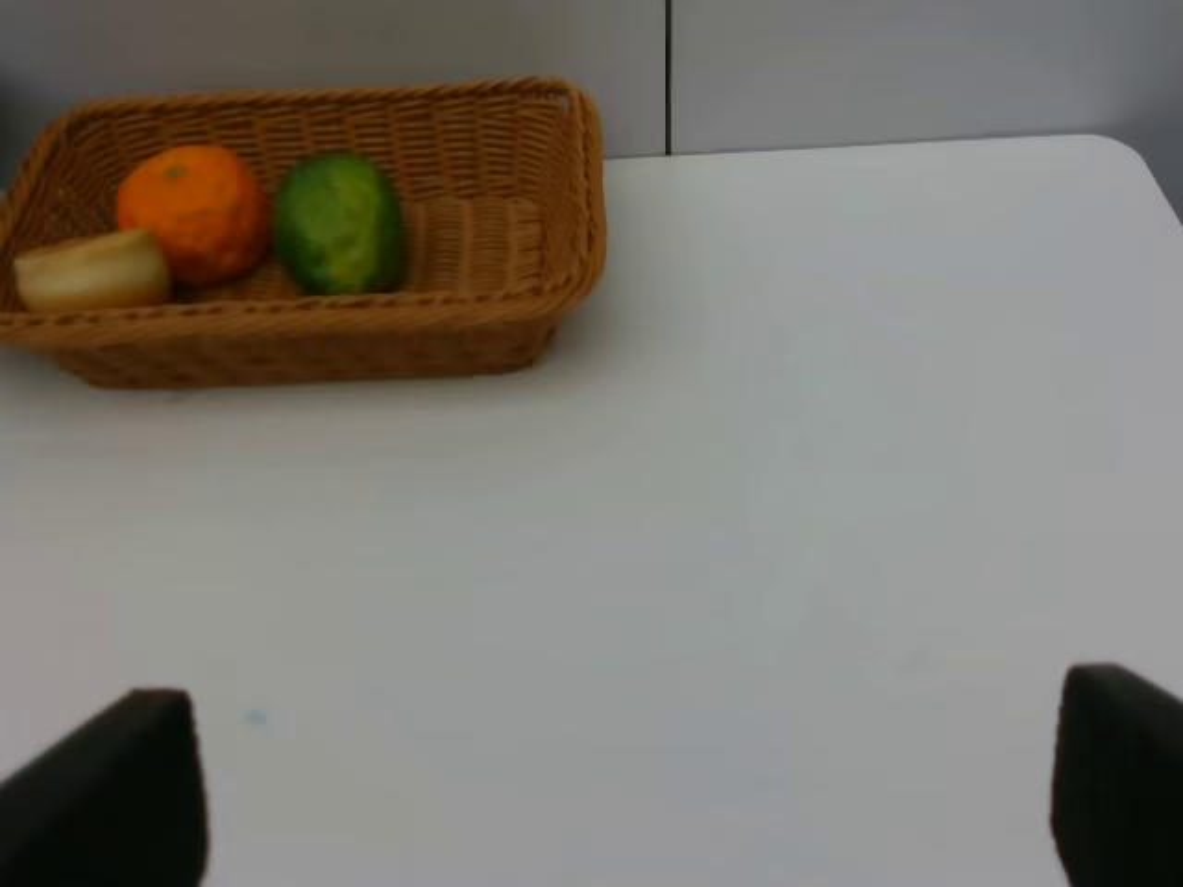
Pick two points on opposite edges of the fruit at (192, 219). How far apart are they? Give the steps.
Real span ~ 6.1 cm
Opposite edges: (164, 250), (244, 164)
Span in pixels = sqrt((244 - 164)**2 + (250 - 164)**2) = 117 px
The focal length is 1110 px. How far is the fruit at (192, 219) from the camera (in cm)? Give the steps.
Distance from the camera = focal length * real span / span in pixels = 1110 * 6.1 / 117 = 57.9 cm
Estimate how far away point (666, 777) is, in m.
0.39
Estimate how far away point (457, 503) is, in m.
0.48
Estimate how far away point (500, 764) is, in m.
0.39
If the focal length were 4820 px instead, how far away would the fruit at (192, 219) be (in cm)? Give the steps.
Distance from the camera = focal length * real span / span in pixels = 4820 * 6.1 / 117 = 251.3 cm
